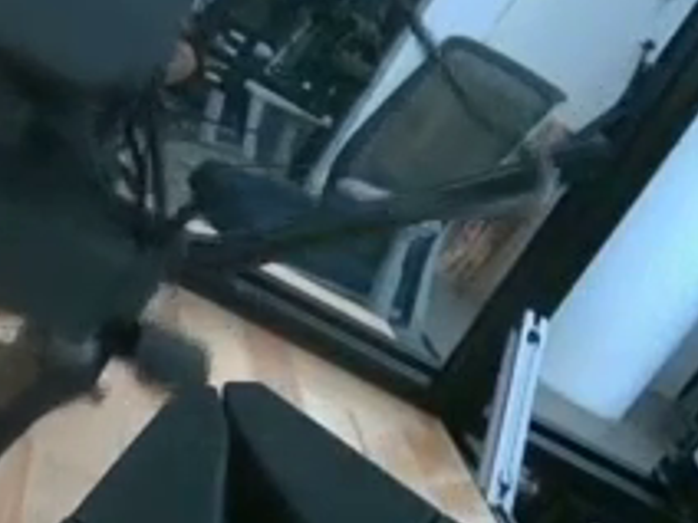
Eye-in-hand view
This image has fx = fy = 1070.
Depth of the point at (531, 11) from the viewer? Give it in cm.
398.6 cm.
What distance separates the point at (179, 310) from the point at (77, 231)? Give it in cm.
42.1 cm.
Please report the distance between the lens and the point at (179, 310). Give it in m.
0.721 m.
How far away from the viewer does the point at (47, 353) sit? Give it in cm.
35.6 cm.
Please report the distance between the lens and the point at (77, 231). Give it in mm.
304 mm.
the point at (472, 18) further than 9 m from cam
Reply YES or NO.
NO.
